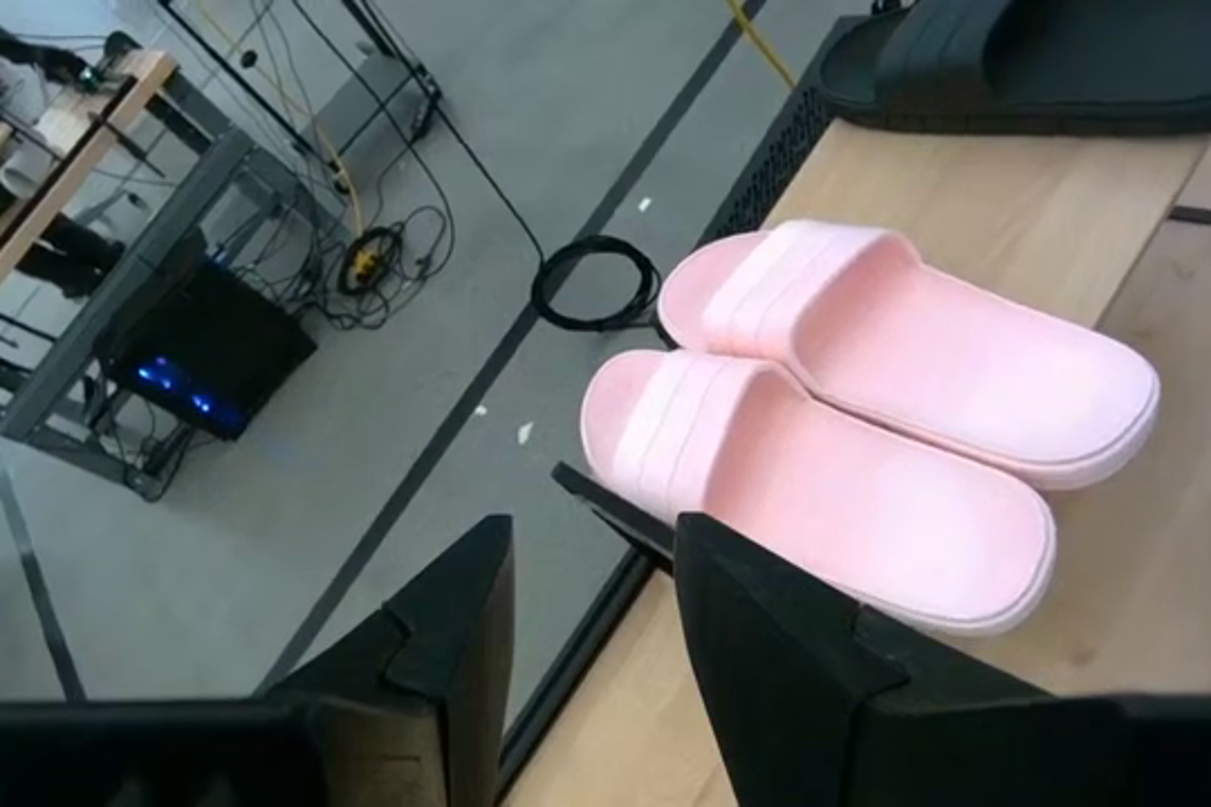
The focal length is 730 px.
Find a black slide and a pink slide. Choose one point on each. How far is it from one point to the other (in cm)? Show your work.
Black slide: at (951, 66), depth ≈ 40.9 cm
Pink slide: at (911, 525), depth ≈ 32.1 cm
Difference across the image ≈ 25.8 cm
Depth difference = 40.9 − 32.1 = 8.8 cm
Straight-line distance = √(difference across the image² + depth difference²) = √(25.8² + 8.8²) = 27.3 cm
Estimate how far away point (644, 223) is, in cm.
197.2
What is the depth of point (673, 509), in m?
0.366
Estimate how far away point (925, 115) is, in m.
0.449
